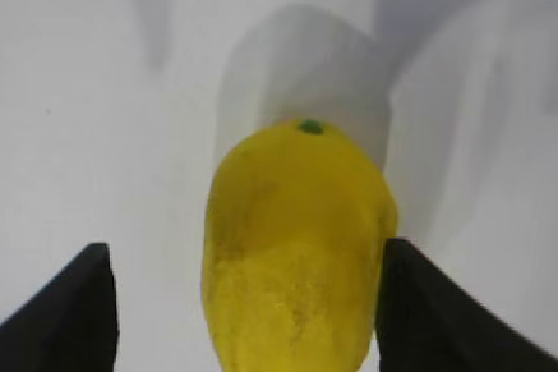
[INFO] the lemon at pixel <300, 215> distance (gripper tips): 18 mm
